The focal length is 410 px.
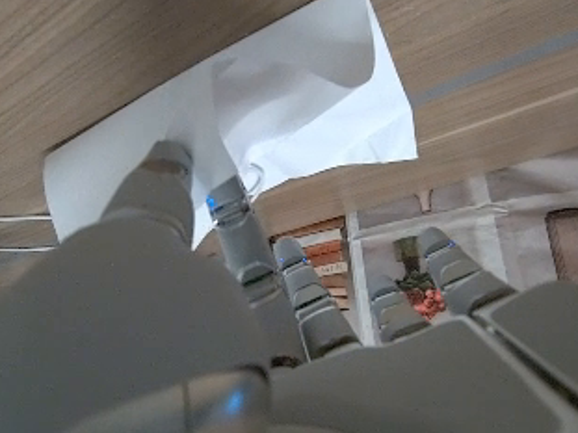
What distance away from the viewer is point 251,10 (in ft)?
0.838

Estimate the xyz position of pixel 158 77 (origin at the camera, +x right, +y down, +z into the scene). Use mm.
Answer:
(-93, -90, 294)

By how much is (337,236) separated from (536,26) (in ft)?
1.313

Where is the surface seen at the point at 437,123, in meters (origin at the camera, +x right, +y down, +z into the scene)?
(0.148, -0.084, 0.431)

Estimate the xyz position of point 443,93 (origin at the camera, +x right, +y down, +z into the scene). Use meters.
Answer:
(0.135, -0.098, 0.382)

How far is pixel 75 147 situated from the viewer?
0.335 meters

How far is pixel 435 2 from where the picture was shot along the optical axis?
278 mm

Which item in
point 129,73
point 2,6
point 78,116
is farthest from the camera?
point 78,116

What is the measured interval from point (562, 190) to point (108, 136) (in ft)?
1.785

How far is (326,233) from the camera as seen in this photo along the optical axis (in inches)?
26.87

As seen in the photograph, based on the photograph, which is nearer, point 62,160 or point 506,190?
point 62,160

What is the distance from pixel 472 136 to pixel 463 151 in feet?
0.125

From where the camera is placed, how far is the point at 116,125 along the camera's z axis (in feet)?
1.045

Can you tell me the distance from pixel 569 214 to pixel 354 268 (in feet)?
0.935

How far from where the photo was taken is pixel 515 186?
22.78 inches

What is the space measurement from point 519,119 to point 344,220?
0.929 feet

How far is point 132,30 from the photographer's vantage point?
0.830 feet

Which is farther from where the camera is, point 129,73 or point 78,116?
point 78,116

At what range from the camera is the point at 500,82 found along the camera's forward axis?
0.382m

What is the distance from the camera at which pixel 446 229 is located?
0.605 meters

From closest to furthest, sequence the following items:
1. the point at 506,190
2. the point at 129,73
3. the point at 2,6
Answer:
the point at 2,6 → the point at 129,73 → the point at 506,190

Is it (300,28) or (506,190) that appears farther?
(506,190)

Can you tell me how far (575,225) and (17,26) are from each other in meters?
0.606
